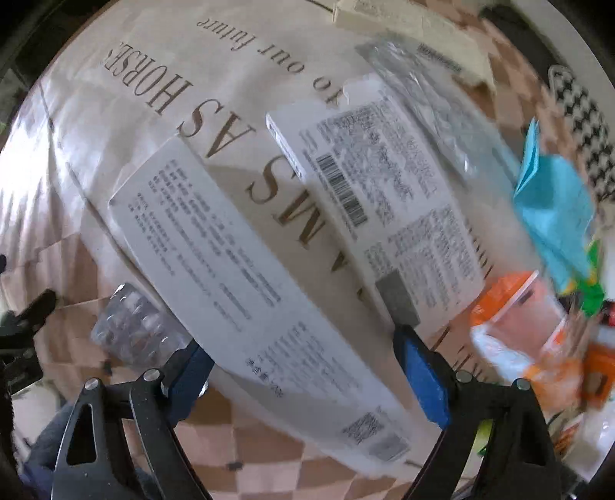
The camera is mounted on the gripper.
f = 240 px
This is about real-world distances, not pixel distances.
| Distance (point (442, 284), point (147, 178)) | 0.155 meters. |
| point (344, 372) depth value | 0.103 meters. |
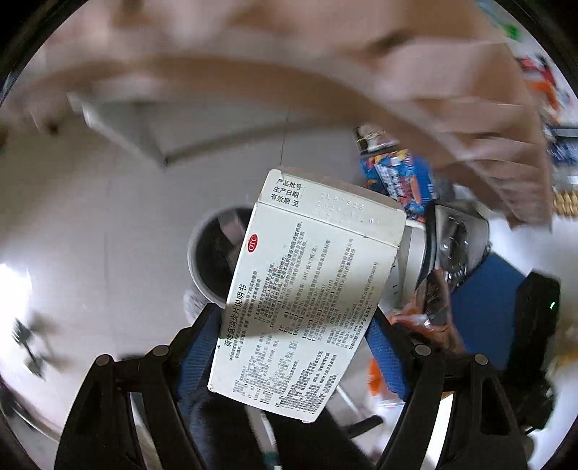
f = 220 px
| Distance (point (169, 362), point (403, 376)) | 0.085 meters. |
| point (249, 374) depth value | 0.119 meters. |
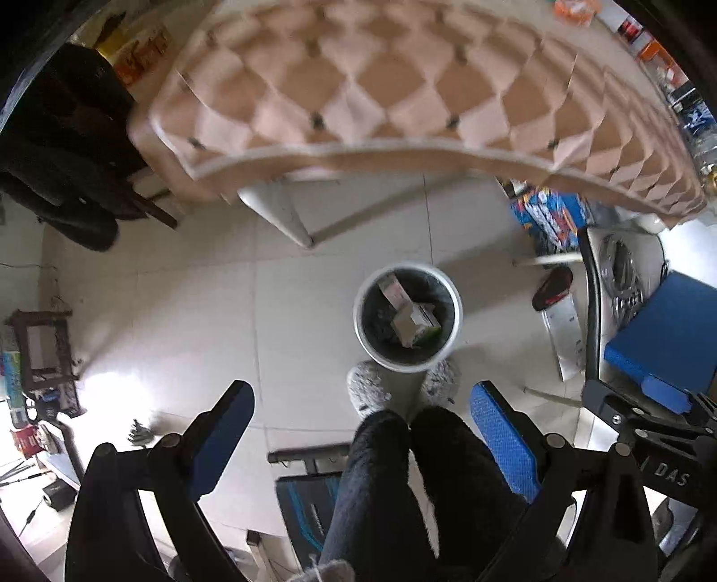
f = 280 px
| Distance (point (401, 236), point (155, 170)) | 0.761 meters. |
| point (401, 236) depth value | 0.878 meters. |
